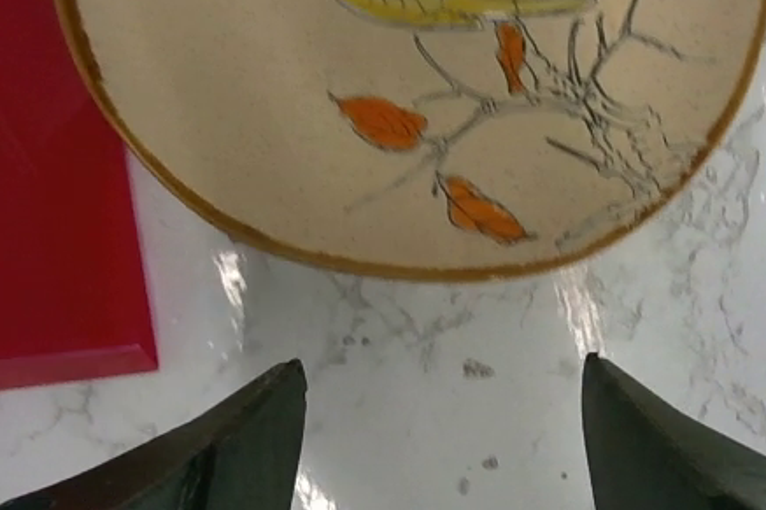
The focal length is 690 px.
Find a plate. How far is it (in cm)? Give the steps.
Pixel: (425, 74)
Opposite edges: (85, 74), (751, 74)
Span in the image = 751 - 85 = 666 px
Real span ≈ 18.3 cm
Depth = focal length × real span / span in the image = 690 × 18.3 / 666 = 19.0 cm
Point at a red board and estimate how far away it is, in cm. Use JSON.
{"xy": [11, 284], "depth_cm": 19.6}
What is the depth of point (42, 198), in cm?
19.5
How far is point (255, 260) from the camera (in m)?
0.211
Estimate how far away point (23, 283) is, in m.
0.196
